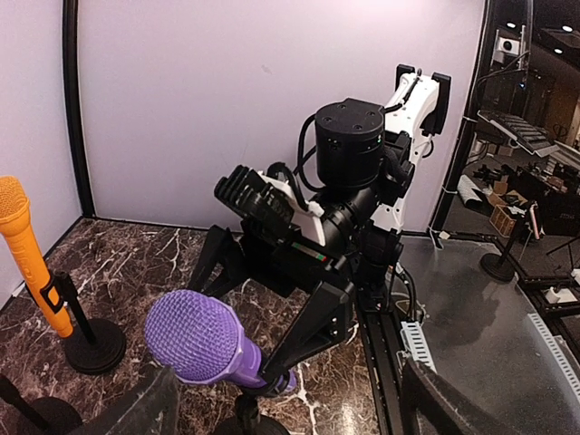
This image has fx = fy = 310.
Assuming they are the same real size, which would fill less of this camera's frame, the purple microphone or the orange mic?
The orange mic.

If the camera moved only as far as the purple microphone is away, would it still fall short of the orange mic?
Yes.

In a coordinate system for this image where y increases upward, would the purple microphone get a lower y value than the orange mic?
Yes.

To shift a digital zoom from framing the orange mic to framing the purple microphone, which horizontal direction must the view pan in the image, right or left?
Right.

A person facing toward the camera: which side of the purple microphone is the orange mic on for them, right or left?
Right.

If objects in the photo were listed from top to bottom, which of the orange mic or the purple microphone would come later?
The purple microphone.

